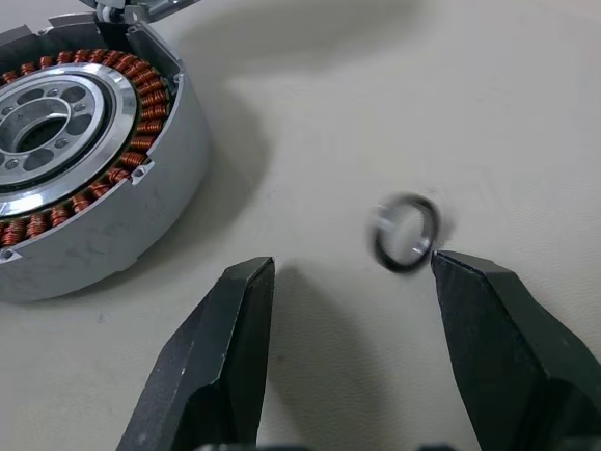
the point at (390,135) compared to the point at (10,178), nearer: the point at (10,178)
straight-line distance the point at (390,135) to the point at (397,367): 7.0 cm
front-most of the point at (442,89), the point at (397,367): the point at (397,367)
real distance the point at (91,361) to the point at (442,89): 13.1 cm
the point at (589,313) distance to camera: 9.2 cm
